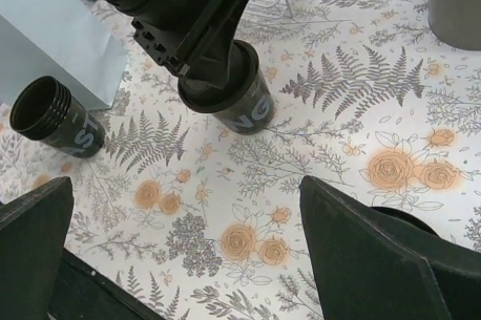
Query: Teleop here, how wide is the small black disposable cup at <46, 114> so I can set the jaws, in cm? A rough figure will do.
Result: Approximately 7 centimetres
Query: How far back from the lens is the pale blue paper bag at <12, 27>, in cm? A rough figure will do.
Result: Approximately 52 centimetres
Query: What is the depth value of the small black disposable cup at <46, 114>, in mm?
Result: Approximately 534 millimetres
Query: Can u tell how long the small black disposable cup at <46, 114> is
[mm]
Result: Approximately 137 millimetres
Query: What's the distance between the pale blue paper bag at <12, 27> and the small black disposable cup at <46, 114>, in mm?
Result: Approximately 117 millimetres
